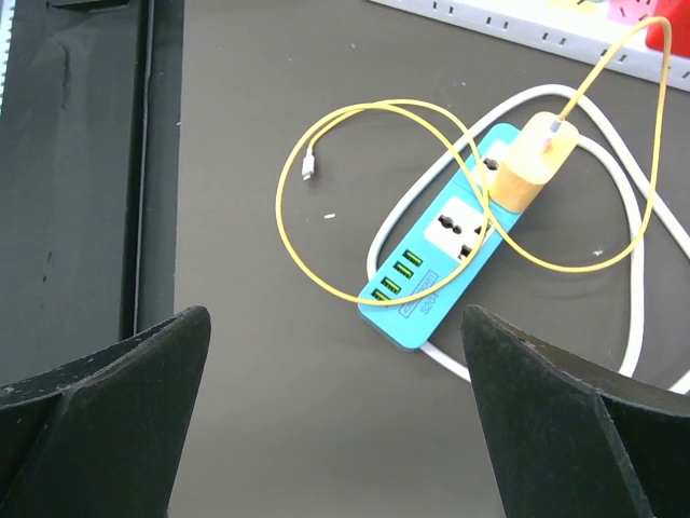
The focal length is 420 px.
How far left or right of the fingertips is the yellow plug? Roughly 10.7 cm to the right for the yellow plug.
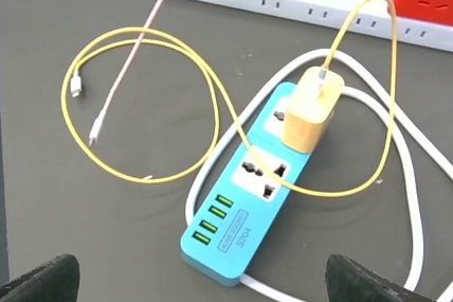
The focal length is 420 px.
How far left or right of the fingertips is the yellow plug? Roughly 7.1 cm to the right for the yellow plug.
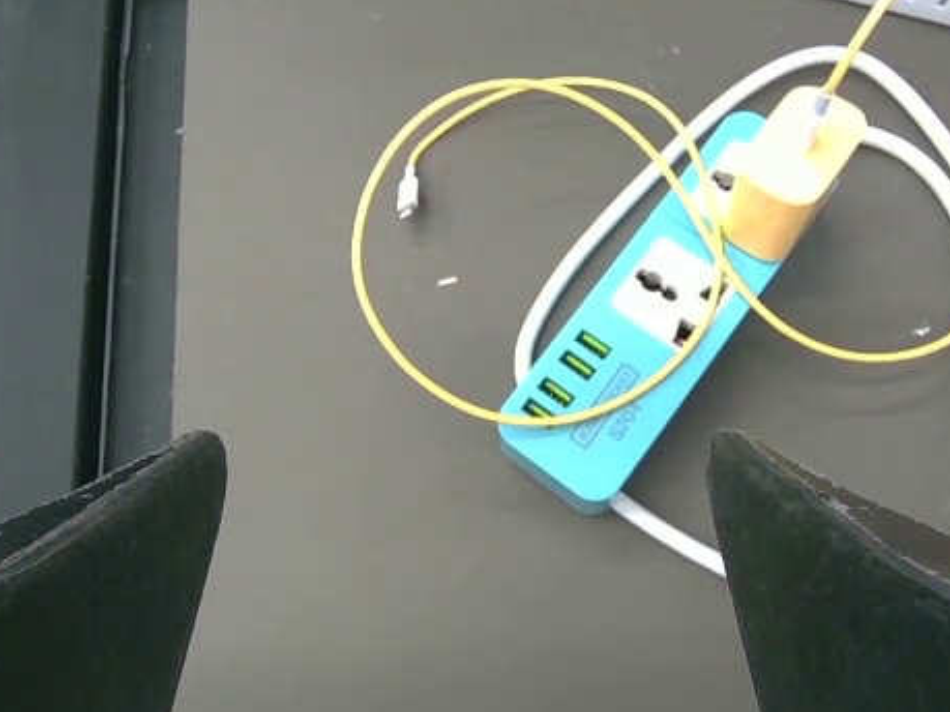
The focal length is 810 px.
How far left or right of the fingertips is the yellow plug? Roughly 9.8 cm to the right for the yellow plug.
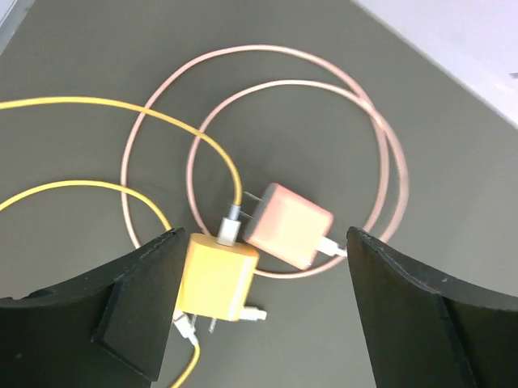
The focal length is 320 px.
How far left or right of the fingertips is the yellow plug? Roughly 2.7 cm to the left for the yellow plug.
